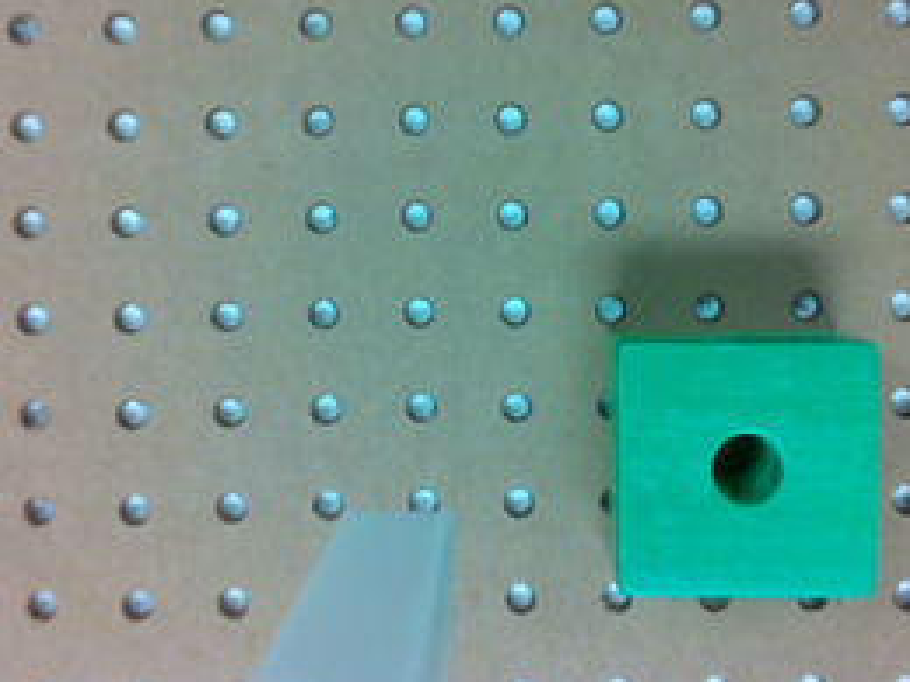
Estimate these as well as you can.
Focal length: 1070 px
**Question:** Any idea how wide the green block is? A rough figure will do. Reply in plain English.
**Answer:** 58 mm wide.

**Question:** Find the depth of the green block. A rough figure will do. Reply in plain English.
**Answer:** Its depth is about 252 mm.

